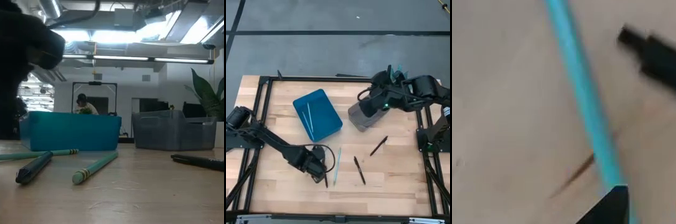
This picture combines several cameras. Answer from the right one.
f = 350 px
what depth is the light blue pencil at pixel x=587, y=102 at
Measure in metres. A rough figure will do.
0.13
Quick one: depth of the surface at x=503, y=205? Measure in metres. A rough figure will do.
0.13
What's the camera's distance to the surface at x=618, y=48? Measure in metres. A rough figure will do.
0.13
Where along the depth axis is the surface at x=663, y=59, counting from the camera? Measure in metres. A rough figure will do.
0.12
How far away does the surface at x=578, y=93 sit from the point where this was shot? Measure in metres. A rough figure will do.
0.13
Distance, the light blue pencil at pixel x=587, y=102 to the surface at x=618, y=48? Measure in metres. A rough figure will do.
0.02
